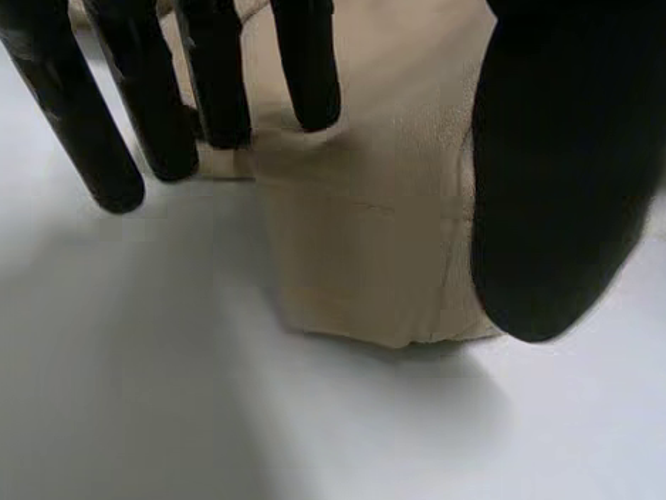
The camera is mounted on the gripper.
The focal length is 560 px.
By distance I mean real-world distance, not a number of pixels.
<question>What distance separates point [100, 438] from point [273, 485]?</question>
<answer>4 centimeters or so.</answer>
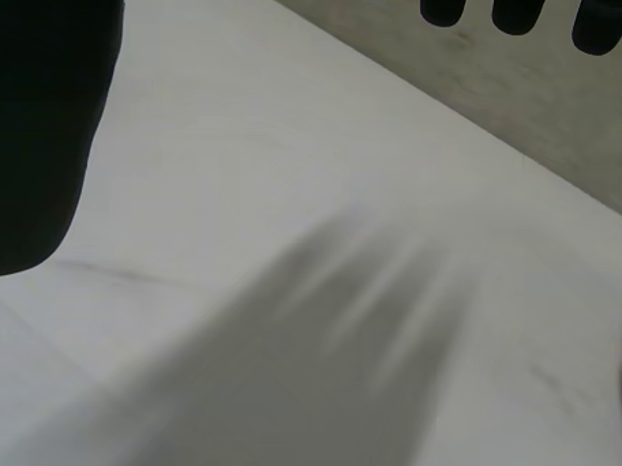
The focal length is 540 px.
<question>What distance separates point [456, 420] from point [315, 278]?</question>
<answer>9 centimeters or so.</answer>
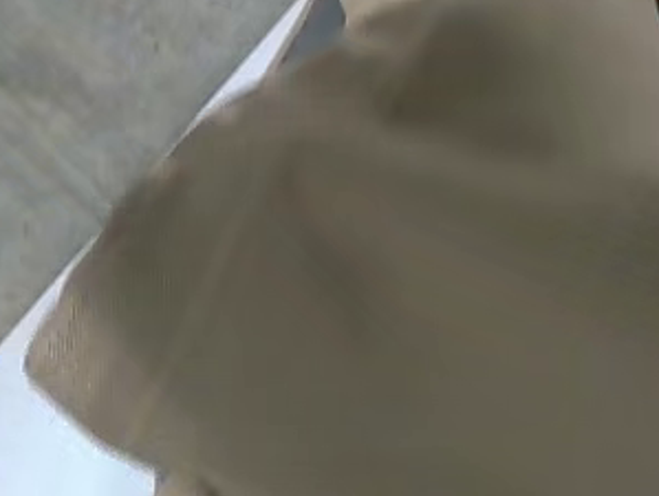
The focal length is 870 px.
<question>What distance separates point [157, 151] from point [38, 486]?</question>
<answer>31 centimeters or so.</answer>
